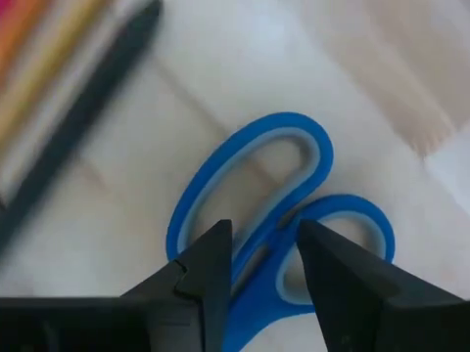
For alignment with the blue scissors near <263, 302>, how much vertical motion in the tool frame does the gripper need, in cm?
Answer: About 2.6 centimeters down.
Could you work out how far sideways the hand needs to shift to line up with the blue scissors near <263, 302>, in cm?
Answer: Something like 0.1 centimeters left.
